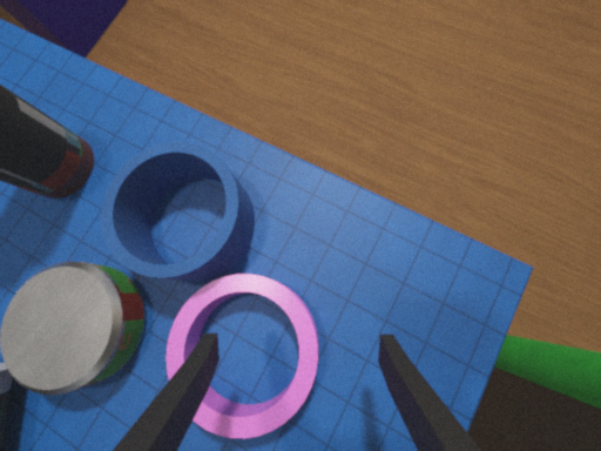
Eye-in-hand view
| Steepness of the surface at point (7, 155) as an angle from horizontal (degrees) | 90 deg |
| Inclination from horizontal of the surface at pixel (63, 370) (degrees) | 0 deg |
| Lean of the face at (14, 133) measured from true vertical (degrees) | 0 deg |
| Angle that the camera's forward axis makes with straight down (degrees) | 14 deg |
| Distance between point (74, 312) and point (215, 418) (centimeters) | 11.5 centimetres |
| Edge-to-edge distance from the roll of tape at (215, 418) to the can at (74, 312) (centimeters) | 3.0 centimetres |
